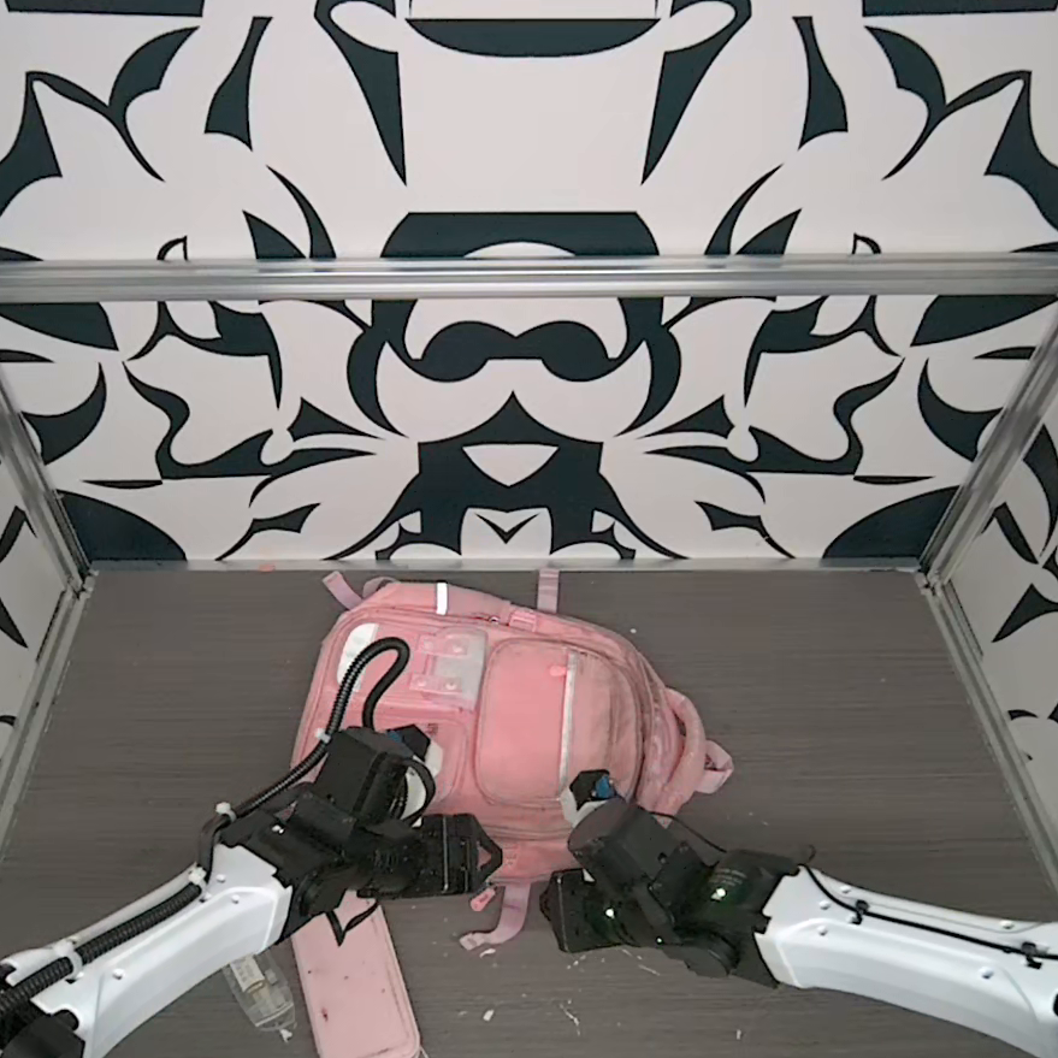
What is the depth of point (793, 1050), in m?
0.844
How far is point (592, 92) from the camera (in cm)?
83.4
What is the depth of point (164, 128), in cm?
85.1
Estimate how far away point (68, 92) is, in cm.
83.2
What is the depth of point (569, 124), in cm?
85.6
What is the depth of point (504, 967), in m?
0.896
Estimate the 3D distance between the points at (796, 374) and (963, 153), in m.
0.260
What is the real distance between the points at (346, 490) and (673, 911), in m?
0.736
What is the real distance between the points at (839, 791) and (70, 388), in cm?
99.8
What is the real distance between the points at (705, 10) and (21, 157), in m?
0.640
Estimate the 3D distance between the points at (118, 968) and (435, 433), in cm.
79.9
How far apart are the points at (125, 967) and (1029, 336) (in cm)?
111.3
